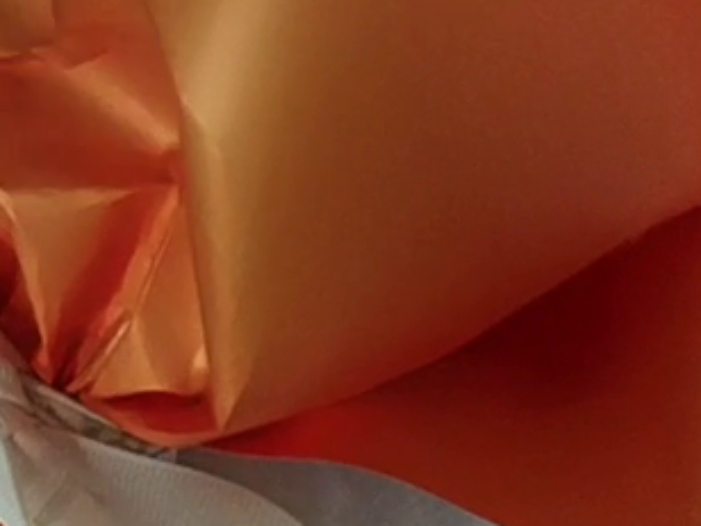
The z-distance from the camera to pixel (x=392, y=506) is 14.7 cm.
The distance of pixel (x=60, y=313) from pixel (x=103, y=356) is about 0.8 cm.
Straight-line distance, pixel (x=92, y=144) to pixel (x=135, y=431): 3.4 cm.
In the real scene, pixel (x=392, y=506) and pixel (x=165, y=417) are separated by 7.1 cm, point to point.
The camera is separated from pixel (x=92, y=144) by 7.9 cm.
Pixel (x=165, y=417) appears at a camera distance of 8.9 cm.
